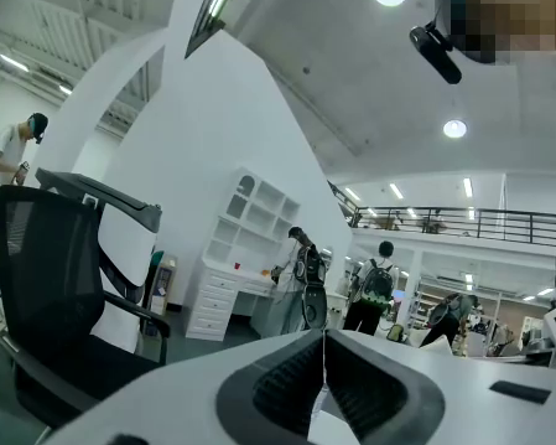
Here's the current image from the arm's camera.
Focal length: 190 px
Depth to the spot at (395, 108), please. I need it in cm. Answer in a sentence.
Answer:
Measured from the camera, the spot at (395, 108) is 408 cm away.
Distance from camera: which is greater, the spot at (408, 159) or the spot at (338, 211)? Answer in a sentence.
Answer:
Seen from the camera, of the spot at (408, 159) and the spot at (338, 211) the further one is the spot at (408, 159).
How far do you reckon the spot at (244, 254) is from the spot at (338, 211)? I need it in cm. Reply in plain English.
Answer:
Straight-line distance, the spot at (244, 254) to the spot at (338, 211): 193 cm.
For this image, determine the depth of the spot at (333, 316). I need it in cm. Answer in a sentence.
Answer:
The camera's distance to the spot at (333, 316) comes out to 288 cm.
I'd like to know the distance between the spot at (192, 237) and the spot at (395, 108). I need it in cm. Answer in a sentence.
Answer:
Measured in 3D, the distance from the spot at (192, 237) to the spot at (395, 108) is 565 cm.
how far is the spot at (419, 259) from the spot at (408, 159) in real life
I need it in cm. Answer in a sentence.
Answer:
Measured in 3D, the distance from the spot at (408, 159) to the spot at (419, 259) is 358 cm.
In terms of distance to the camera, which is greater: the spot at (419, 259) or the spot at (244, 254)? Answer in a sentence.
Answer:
Of the spot at (419, 259) and the spot at (244, 254), the one farther from the camera is the spot at (419, 259).
